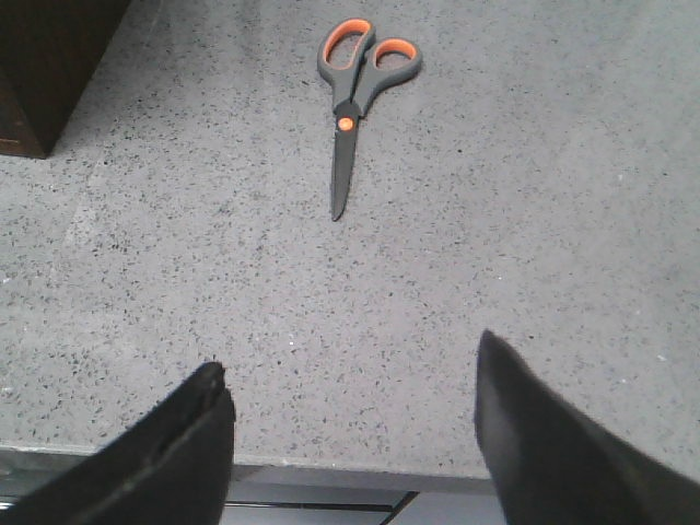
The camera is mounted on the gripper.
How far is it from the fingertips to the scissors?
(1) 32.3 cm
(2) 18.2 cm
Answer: (1) 32.3 cm
